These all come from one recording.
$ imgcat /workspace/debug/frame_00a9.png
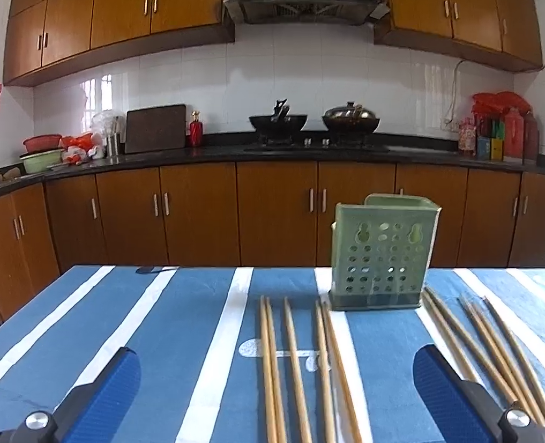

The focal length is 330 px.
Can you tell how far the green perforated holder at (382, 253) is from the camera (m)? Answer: ~0.39 metres
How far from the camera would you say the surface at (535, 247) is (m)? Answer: ~1.54 metres
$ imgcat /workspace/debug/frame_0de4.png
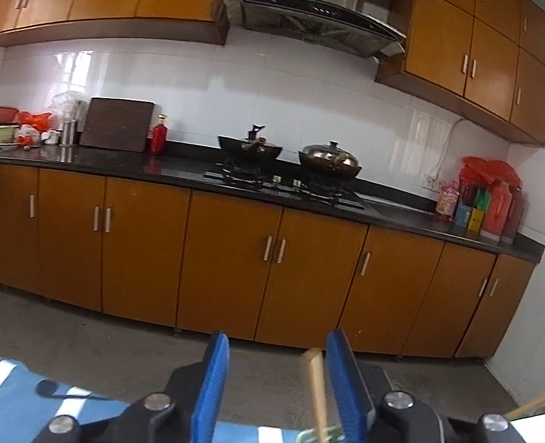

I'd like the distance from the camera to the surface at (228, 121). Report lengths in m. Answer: ~1.78 metres
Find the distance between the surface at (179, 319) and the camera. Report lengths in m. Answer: ~1.44 metres
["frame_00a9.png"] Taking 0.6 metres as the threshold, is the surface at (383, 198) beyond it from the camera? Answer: No
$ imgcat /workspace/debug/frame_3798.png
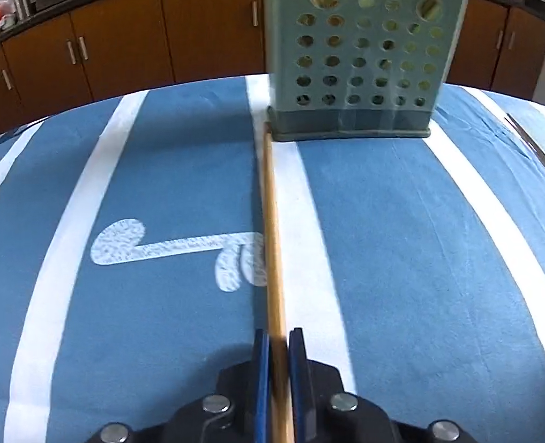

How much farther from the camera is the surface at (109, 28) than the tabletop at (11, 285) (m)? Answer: ~0.88 metres
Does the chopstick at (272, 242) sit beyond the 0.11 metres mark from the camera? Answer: Yes
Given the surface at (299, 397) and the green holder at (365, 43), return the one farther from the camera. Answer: The green holder at (365, 43)
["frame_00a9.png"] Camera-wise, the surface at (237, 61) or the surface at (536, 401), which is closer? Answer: The surface at (536, 401)
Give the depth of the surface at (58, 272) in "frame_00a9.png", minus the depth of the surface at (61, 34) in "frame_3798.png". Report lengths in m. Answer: 0.72 metres
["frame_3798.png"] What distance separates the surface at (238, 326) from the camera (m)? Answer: ~0.13 metres
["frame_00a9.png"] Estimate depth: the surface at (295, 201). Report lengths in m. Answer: ~1.55 metres
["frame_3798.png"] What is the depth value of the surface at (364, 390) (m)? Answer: ~0.11 metres
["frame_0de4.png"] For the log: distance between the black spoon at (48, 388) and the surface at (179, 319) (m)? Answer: ~1.15 metres
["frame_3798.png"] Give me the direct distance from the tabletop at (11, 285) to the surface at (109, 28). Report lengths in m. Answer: ~1.30 metres
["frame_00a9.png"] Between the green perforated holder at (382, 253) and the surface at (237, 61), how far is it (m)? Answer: ~1.90 metres
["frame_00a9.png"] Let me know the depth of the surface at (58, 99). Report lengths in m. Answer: ~2.00 metres
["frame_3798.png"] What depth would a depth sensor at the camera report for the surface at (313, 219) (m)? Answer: ~0.18 metres
